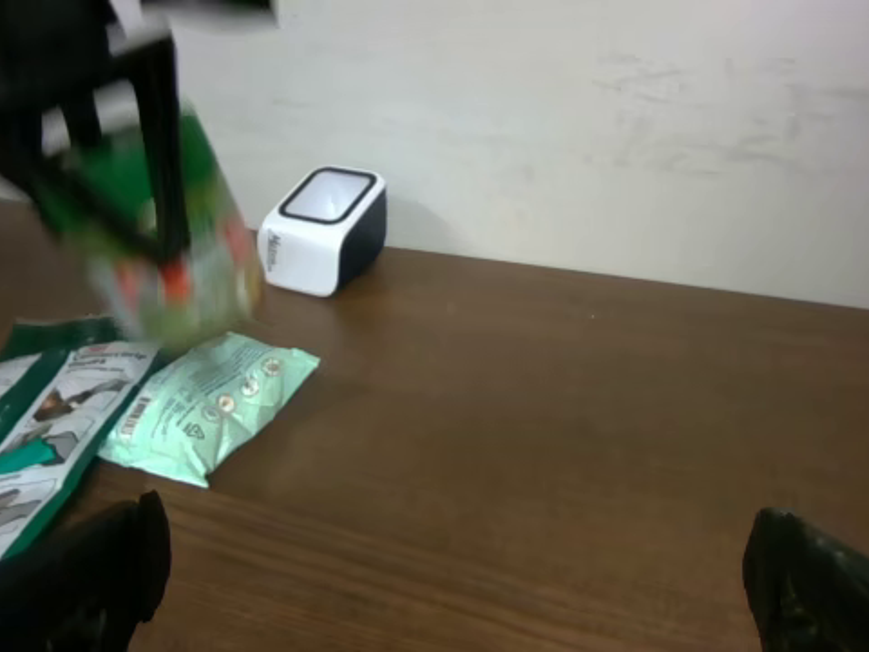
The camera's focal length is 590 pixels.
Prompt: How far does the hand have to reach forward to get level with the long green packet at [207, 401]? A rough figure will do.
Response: 0.22 m

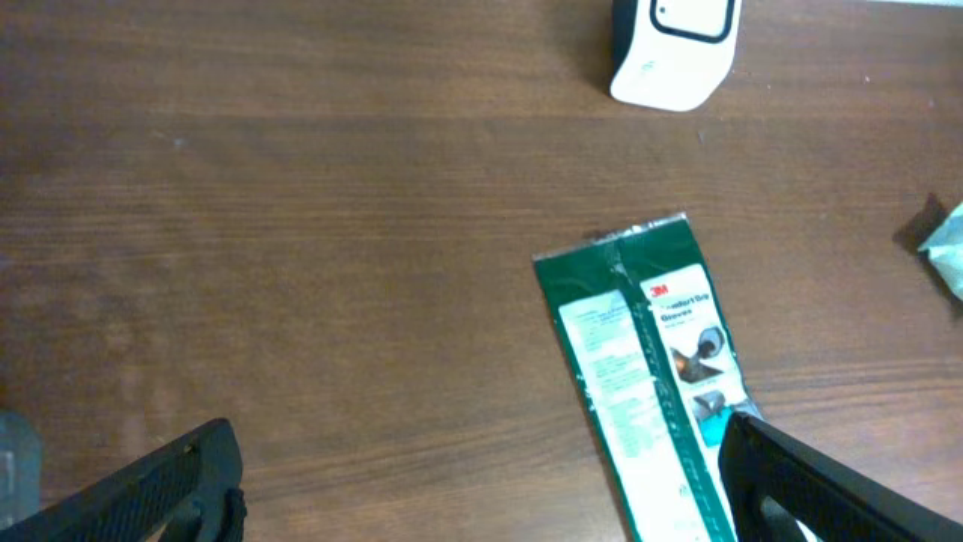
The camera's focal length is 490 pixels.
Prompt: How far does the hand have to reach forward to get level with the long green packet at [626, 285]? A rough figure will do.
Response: 0.27 m

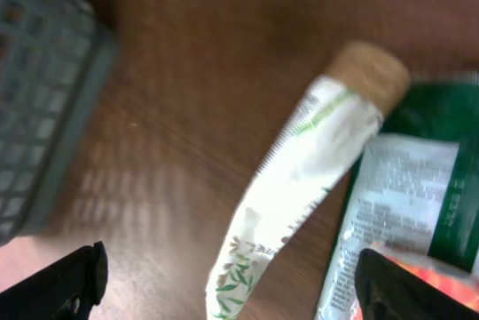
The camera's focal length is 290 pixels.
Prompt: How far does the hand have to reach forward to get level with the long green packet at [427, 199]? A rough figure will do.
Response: 0.07 m

